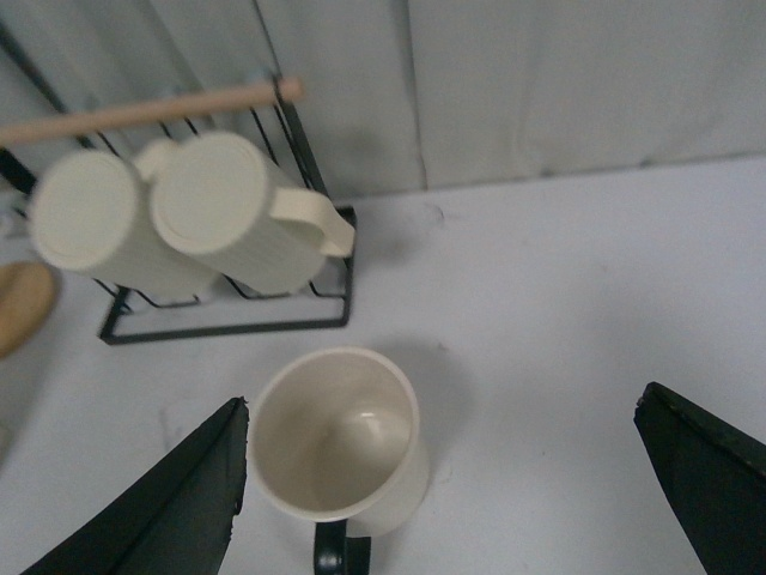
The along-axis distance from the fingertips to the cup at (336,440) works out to 6.3 in.
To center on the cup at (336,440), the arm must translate left.
